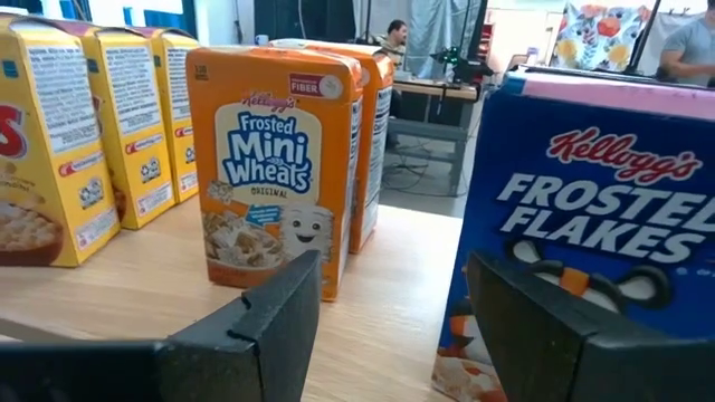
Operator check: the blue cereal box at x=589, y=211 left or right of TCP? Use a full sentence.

To center on the blue cereal box at x=589, y=211, the arm must translate right.

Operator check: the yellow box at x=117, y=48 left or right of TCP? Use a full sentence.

To center on the yellow box at x=117, y=48, the arm must translate left.

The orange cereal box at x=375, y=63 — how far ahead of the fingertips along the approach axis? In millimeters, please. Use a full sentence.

Counting only the direction the gripper points, the orange cereal box at x=375, y=63 is ahead of the jaw tips by 113 millimeters.

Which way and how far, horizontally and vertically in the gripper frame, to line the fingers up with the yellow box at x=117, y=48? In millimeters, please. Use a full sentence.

The gripper should go 152 millimeters to the left and 65 millimeters up.

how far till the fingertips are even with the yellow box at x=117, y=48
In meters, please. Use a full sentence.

Only counting the approach direction, the yellow box at x=117, y=48 is forward of the fingertip plane by 0.127 meters.

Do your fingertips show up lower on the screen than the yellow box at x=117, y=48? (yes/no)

Yes.

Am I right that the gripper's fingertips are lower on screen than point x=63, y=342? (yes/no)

No.

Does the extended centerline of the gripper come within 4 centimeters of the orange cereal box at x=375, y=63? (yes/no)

no

